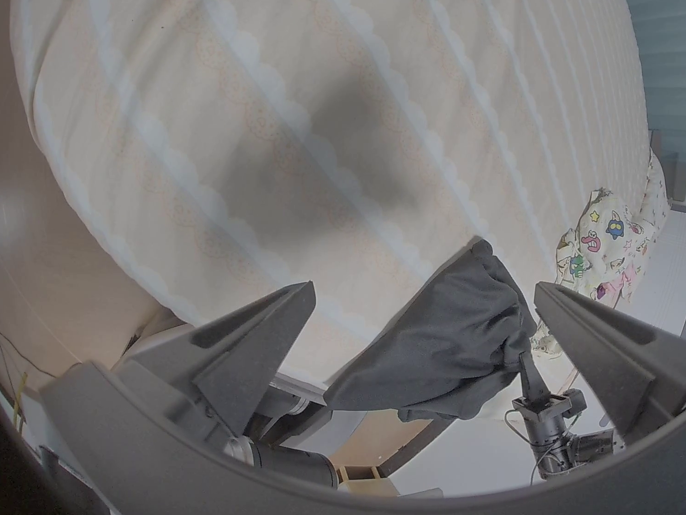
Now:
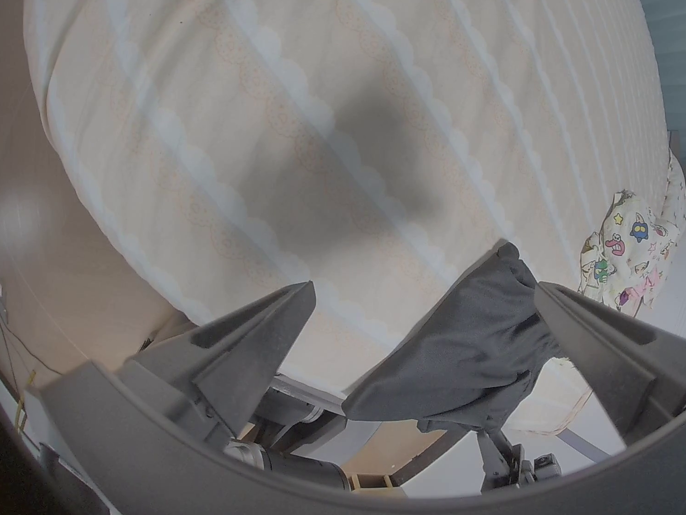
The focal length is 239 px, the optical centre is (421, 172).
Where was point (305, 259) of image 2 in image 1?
[285, 257]
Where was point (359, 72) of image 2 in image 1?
[336, 76]
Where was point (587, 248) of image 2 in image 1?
[562, 244]
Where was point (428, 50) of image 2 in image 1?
[405, 53]
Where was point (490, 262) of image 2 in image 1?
[464, 258]
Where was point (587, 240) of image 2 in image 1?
[562, 236]
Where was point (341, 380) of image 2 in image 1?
[322, 371]
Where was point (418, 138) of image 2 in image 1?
[393, 140]
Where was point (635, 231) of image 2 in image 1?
[611, 228]
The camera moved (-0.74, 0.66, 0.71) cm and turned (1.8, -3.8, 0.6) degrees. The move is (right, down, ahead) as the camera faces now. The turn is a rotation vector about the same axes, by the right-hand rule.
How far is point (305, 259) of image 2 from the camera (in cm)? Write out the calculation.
Same point in image 1: (285, 257)
Lens distortion: too large to triangulate
Depth ≈ 14.3 cm
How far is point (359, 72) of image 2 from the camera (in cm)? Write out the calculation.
Same point in image 1: (336, 76)
Lens distortion: too large to triangulate
Depth ≈ 15.0 cm
